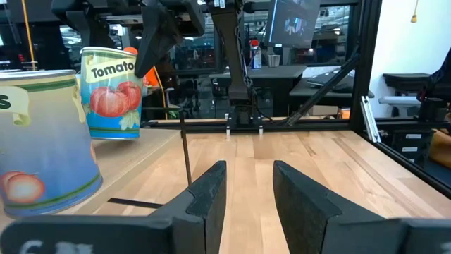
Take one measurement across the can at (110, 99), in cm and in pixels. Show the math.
Physical size ~ 9.7 cm
Endpoints: (109, 138), (112, 48)
Apparent size = sqrt((112 - 109)**2 + (138 - 48)**2) = 90 px
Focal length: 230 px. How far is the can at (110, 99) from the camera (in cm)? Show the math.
Depth = focal length * physical size / apparent size = 230 * 9.7 / 90 = 24.8 cm
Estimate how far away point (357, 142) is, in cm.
64.7
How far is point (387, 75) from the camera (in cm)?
276.3
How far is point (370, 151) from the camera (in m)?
0.587
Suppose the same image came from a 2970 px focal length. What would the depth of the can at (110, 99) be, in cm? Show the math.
Depth = focal length * physical size / apparent size = 2970 * 9.7 / 90 = 320.1 cm
